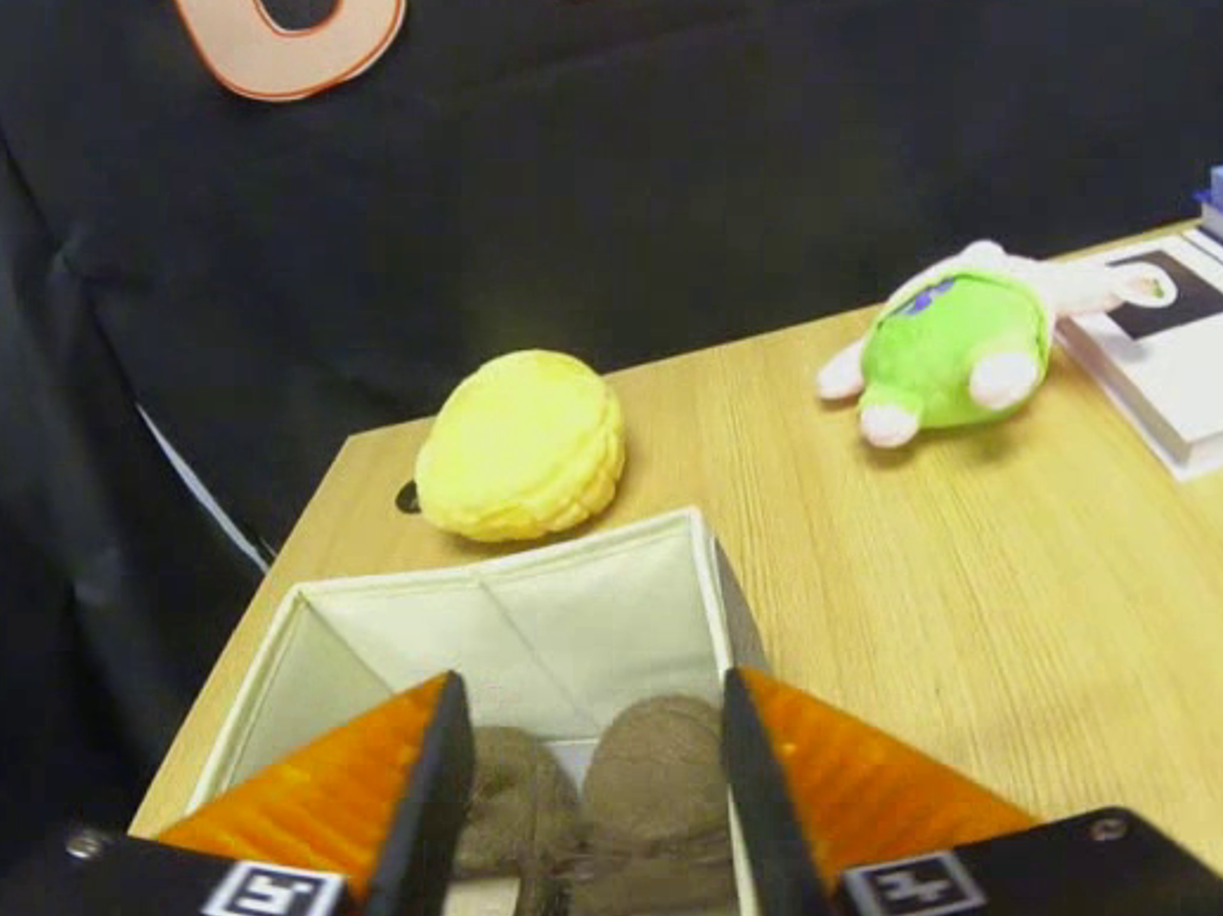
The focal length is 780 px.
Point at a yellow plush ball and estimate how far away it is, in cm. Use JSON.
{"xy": [523, 446], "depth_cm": 52.4}
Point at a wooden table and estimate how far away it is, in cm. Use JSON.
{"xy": [1188, 659], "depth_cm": 27.3}
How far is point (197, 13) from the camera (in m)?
0.693
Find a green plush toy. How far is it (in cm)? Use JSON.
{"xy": [954, 346], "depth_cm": 44.6}
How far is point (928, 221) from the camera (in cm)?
74.3
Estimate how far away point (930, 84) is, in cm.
66.6
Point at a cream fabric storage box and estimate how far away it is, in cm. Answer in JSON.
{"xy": [576, 609], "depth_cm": 30.6}
